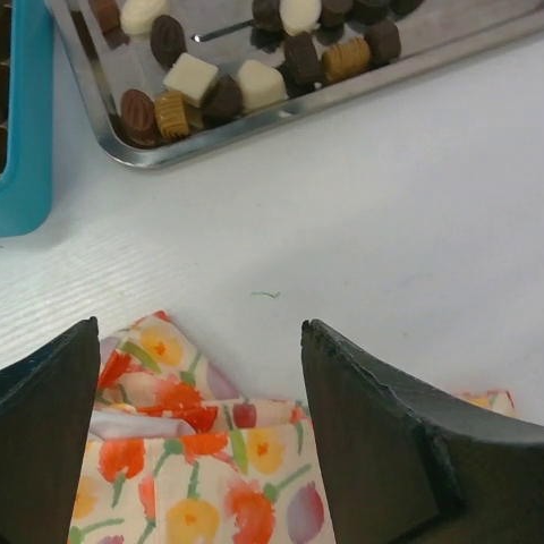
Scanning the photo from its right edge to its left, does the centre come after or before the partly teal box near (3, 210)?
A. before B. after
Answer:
A. before
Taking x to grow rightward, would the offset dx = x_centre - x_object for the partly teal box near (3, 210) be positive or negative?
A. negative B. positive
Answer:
B. positive
